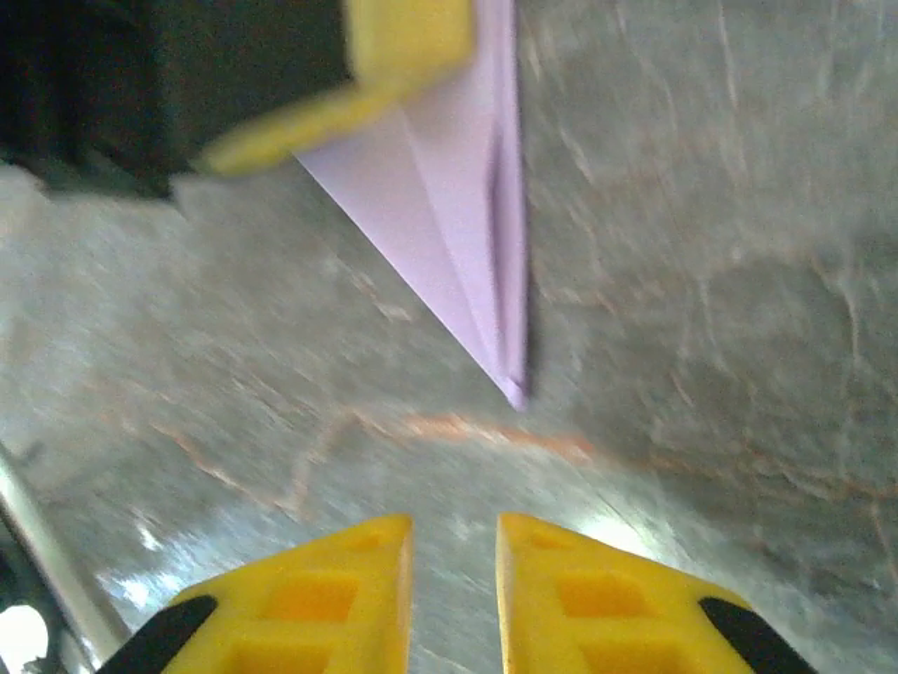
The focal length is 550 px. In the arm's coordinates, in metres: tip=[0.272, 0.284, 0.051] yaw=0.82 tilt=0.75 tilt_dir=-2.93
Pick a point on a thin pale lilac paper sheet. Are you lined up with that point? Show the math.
Thin pale lilac paper sheet: at (428, 181)
Going straight down, the gripper lands at: (548, 487)
Error right in the image ≈ -0.031 m
Error up in the image ≈ 0.070 m
Image right, in the arm's axes = (cos(yaw), sin(yaw)) = (cos(0.82), sin(0.82)) = (0.682, 0.731)
Image up, in the arm's axes = (-sin(yaw), cos(yaw)) = (-0.731, 0.682)
Move = error right × image right + error up × image up = -0.031 × (0.682, 0.731) + 0.070 × (-0.731, 0.682) = (-0.072, 0.025) m
New position = tip + move = (0.272, 0.284) + (-0.072, 0.025) = (0.200, 0.309) m
Distance to move = √((-0.072)² + 0.025²) = 0.076 m
Lined up (within 0.02 m)? 0.076 ≥ 0.02, so no
